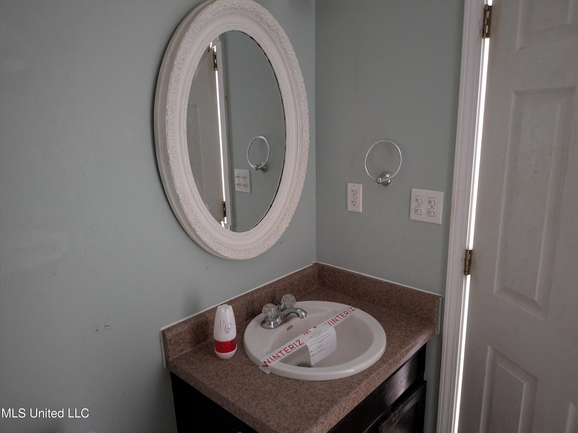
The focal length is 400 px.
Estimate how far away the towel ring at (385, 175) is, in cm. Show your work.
Opposite edges: (384, 139), (384, 185)
Actual size ≈ 16.8 cm
Size in pixels = 185 − 139 = 46 px
Distance = focal length × actual size ÷ size in pixels = 400 × 16.8 ÷ 46 = 146.1 cm
